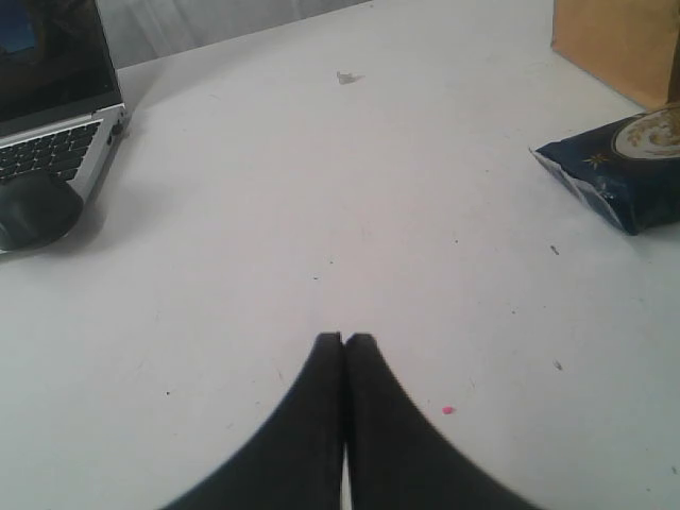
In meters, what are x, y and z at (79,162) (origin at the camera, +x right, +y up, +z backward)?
(-0.253, 0.068, -0.516)

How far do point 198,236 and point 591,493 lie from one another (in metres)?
0.302

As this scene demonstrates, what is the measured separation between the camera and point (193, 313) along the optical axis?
0.339 m

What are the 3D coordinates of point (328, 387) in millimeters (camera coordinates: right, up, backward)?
(-2, -27, -91)

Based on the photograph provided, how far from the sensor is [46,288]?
15.75 inches

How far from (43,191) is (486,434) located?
375mm

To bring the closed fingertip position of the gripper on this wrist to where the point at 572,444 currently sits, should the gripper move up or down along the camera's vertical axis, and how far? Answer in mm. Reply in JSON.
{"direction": "down", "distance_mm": 58}

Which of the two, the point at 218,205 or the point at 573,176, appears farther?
the point at 218,205

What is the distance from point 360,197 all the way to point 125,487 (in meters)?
0.234

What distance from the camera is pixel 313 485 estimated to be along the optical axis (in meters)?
0.063

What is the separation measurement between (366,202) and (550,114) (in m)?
0.163

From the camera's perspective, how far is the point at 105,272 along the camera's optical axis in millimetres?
397

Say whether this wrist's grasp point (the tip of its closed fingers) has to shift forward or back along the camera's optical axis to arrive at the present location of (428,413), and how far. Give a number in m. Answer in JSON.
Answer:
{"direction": "forward", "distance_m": 0.130}

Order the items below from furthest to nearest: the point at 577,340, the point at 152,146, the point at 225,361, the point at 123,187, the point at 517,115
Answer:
the point at 152,146, the point at 123,187, the point at 517,115, the point at 225,361, the point at 577,340

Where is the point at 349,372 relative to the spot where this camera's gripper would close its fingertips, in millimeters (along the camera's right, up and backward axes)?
(0, 6, 24)

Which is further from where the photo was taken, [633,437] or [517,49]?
[517,49]

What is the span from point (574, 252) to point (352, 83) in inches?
12.39

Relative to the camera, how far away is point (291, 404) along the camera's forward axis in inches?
3.37

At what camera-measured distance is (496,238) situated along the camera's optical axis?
0.325 meters

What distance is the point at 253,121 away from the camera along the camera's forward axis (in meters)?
0.531

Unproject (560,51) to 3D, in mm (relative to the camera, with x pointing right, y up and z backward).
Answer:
(197, 160, -468)

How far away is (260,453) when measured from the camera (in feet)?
0.235

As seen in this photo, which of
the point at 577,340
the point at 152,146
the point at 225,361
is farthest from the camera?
the point at 152,146

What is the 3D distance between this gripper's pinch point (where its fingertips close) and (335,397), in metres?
0.032

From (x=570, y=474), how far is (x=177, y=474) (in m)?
0.178

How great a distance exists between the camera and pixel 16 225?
16.20 inches

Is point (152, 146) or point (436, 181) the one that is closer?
point (436, 181)
